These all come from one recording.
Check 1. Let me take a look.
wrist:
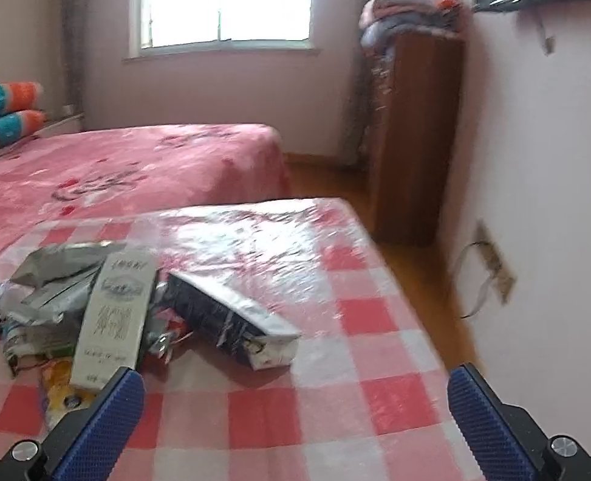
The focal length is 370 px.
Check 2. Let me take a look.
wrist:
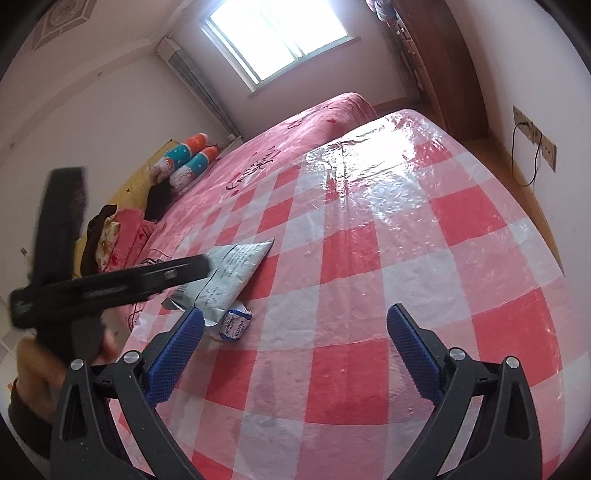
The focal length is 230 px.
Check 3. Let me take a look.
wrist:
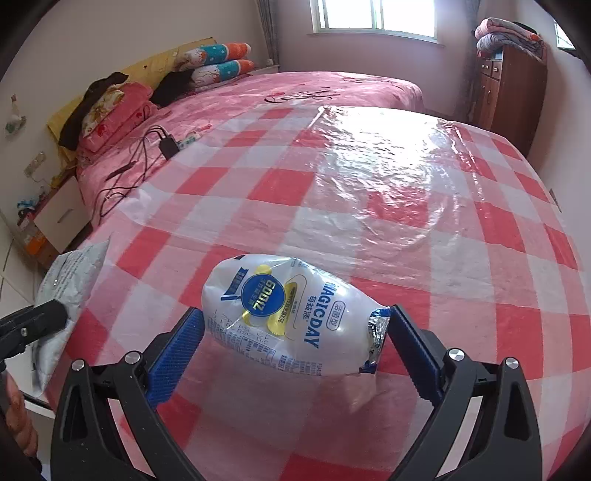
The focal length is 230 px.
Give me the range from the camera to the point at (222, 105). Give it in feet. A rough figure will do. 3 feet
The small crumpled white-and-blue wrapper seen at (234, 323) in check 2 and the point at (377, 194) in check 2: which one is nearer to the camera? the small crumpled white-and-blue wrapper seen at (234, 323) in check 2
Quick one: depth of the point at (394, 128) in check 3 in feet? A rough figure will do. 1 foot
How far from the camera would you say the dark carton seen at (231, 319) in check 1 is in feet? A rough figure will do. 1 foot
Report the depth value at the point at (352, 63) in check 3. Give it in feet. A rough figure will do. 6 feet
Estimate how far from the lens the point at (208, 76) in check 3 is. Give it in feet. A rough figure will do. 5 feet
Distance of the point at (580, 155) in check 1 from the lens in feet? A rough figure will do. 2 feet
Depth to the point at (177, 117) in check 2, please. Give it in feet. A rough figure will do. 8 feet
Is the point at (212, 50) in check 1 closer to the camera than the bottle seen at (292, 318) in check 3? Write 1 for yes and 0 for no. 0
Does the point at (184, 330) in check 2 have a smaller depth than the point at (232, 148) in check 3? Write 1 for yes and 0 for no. 1
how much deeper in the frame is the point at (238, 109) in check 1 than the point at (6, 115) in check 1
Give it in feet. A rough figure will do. 3 feet
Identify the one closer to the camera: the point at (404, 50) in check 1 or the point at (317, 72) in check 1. the point at (404, 50) in check 1
